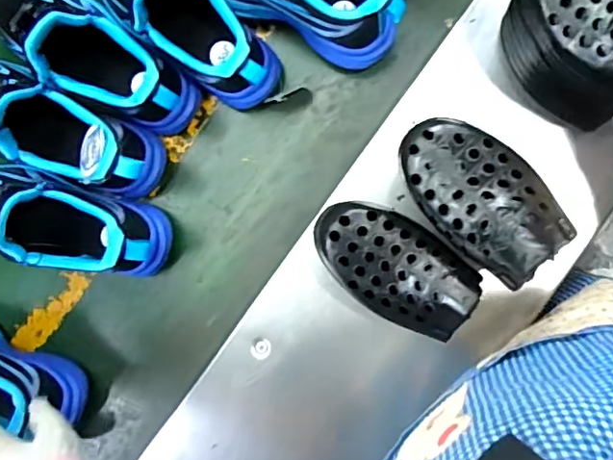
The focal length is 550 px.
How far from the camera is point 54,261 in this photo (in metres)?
0.544

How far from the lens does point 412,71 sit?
57.8cm

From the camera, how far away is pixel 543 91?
52.4cm

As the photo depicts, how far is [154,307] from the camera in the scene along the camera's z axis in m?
0.626

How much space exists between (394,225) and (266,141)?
205mm

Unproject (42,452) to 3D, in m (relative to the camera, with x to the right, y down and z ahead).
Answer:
(-0.195, 0.166, 0.436)

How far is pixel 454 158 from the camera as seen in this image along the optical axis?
1.374 feet

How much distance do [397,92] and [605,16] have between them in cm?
21.6

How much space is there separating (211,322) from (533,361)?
345 mm

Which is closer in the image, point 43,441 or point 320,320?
point 43,441

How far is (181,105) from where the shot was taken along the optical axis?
0.582 m

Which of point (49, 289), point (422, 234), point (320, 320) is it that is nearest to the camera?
point (422, 234)

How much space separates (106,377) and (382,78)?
0.444m

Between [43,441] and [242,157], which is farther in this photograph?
[242,157]

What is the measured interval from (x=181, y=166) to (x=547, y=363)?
42.1 centimetres

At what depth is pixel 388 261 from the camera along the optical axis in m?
0.465

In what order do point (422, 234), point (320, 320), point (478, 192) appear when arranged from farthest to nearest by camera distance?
point (320, 320) → point (422, 234) → point (478, 192)

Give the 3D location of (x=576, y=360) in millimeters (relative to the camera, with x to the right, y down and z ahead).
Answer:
(179, 86, 356)

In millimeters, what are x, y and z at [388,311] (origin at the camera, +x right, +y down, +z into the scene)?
(74, 71, 485)

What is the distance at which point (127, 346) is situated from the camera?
631mm

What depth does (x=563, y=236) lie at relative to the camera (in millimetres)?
410

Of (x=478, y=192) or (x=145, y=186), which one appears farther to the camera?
(x=145, y=186)

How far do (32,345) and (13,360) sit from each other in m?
0.063
